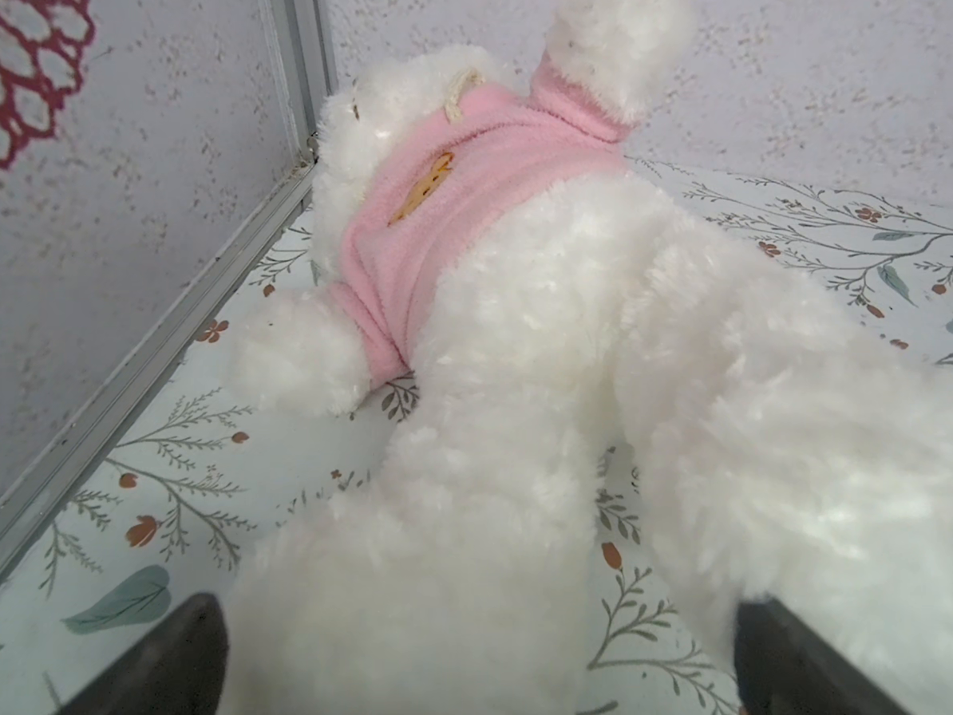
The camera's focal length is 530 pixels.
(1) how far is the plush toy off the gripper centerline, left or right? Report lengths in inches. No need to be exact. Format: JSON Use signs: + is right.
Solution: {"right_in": 1}
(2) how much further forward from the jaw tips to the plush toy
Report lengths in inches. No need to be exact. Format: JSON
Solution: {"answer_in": 3}
